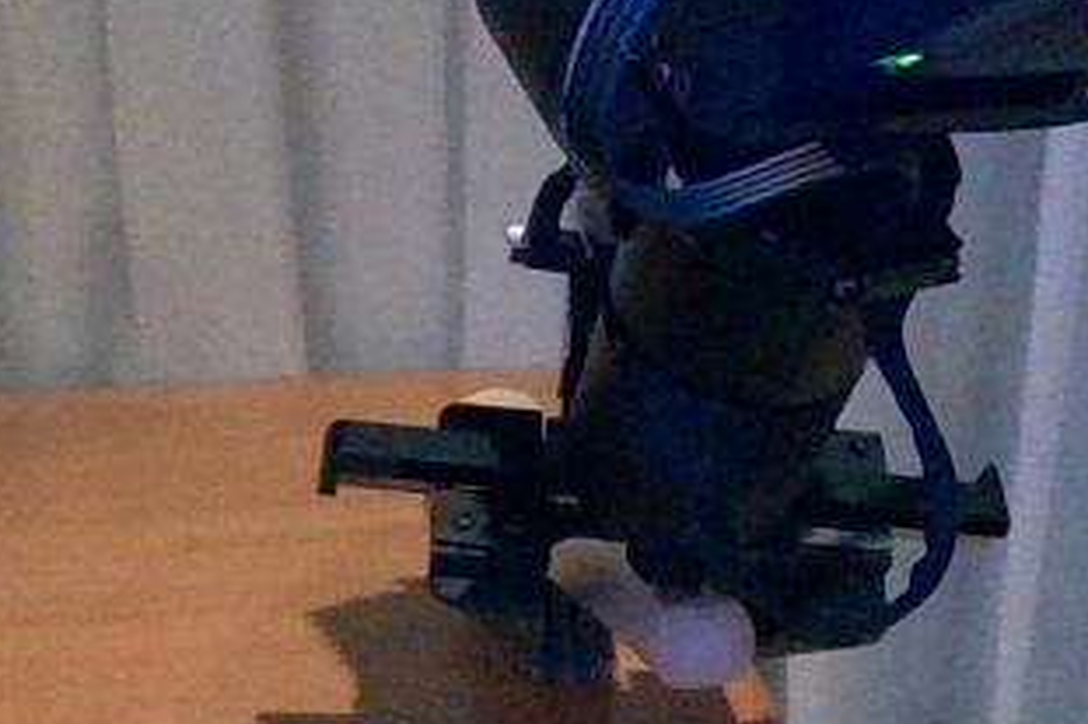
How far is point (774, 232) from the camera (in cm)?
24.9
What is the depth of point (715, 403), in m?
0.280
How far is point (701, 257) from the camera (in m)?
0.258
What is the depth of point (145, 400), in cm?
84.0
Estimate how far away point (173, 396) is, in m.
0.829
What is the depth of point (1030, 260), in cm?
75.6
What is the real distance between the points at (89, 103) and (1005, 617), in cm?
62.1
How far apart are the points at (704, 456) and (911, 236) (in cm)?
7.4
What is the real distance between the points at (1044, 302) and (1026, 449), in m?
0.130
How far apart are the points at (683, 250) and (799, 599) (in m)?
0.121
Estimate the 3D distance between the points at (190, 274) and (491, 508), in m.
0.523
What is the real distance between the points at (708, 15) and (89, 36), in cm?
61.6
